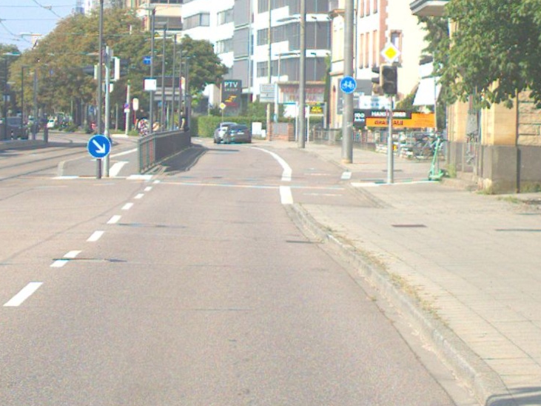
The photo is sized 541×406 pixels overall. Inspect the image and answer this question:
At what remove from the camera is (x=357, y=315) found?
20.5 meters

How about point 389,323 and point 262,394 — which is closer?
point 262,394

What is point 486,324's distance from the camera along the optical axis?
18.3 metres

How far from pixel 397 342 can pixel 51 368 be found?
350 centimetres

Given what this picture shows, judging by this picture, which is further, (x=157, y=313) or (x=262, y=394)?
(x=157, y=313)

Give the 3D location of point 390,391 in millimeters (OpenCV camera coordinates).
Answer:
(689, 1076, 14642)

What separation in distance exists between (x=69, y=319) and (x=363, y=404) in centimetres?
479

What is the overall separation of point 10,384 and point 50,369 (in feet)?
3.97

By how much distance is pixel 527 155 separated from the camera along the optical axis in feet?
180

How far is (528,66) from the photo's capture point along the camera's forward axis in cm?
4757

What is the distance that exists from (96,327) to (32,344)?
1463 mm

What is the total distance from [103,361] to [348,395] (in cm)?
222

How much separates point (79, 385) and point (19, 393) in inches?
21.1

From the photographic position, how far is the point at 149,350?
1669 cm

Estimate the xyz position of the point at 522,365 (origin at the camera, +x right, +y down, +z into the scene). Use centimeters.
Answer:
(152, 97, 1527)

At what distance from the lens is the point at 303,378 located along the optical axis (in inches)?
594

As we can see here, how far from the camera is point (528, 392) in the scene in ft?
46.2

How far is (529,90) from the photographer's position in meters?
49.1

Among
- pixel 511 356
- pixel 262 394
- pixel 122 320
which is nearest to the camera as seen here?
pixel 262 394

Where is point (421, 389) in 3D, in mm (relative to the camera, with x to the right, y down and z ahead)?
(877, 1070, 14747)

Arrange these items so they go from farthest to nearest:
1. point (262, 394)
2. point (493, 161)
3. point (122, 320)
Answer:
point (493, 161) → point (122, 320) → point (262, 394)

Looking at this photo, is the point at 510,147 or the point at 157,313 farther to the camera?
the point at 510,147

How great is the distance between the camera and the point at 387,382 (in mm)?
15108
